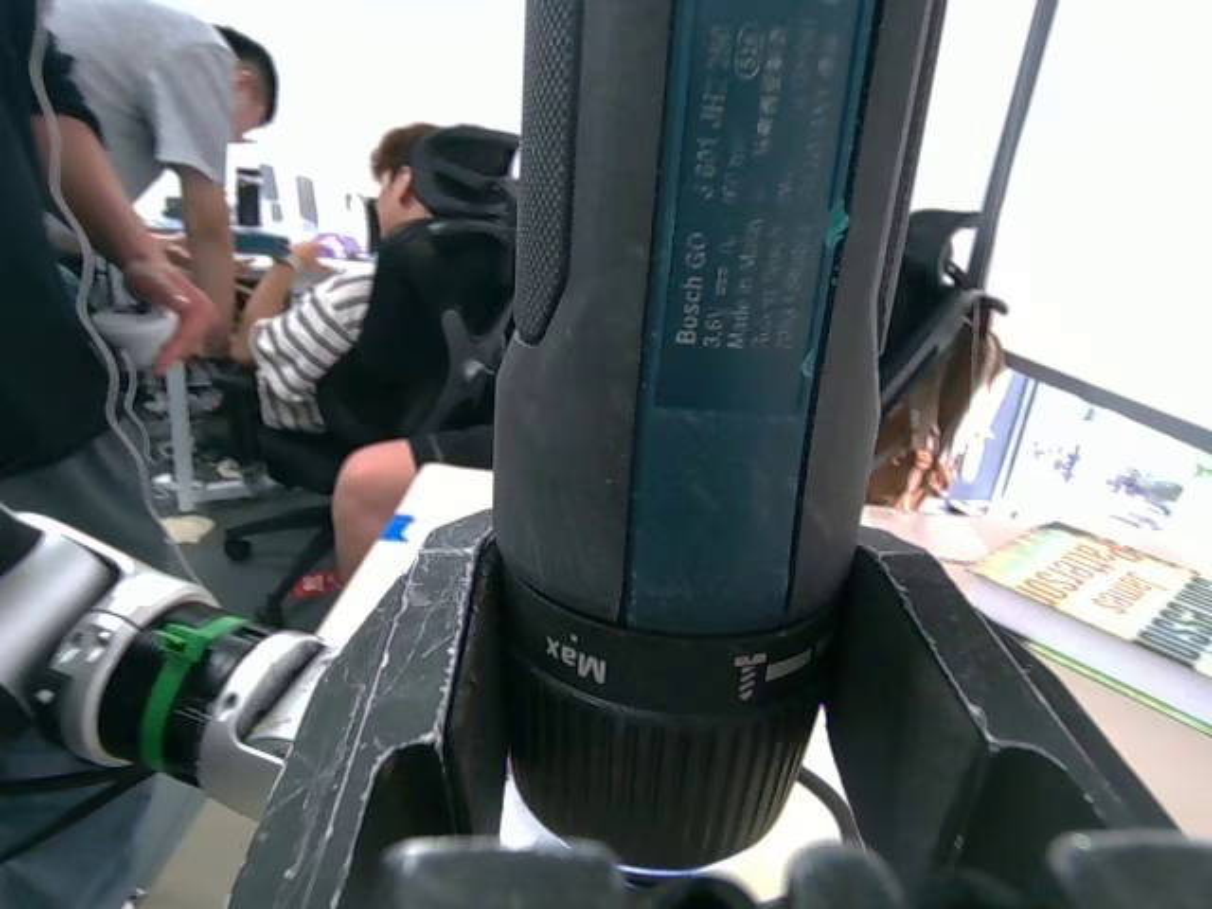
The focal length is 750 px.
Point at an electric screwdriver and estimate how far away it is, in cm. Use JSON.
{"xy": [688, 396], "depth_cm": 6.1}
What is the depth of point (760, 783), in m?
0.079
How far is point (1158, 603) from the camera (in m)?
0.487
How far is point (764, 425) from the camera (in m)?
0.063
